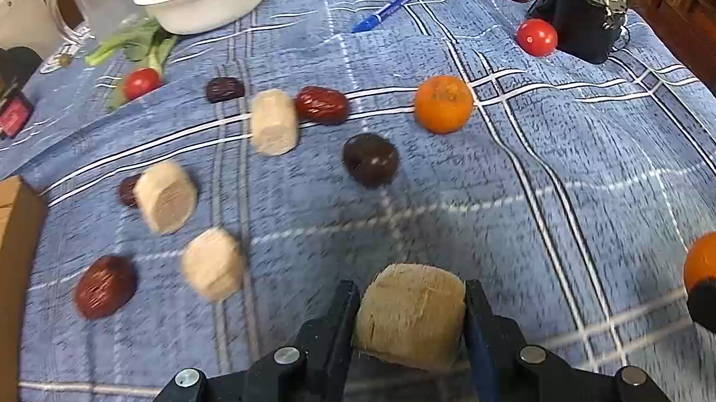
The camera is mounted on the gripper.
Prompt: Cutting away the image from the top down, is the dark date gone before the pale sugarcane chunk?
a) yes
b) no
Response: a

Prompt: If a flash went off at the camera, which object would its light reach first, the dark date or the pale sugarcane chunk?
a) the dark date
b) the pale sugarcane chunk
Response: b

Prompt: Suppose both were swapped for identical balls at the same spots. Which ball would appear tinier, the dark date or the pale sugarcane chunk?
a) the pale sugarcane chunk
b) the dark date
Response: b

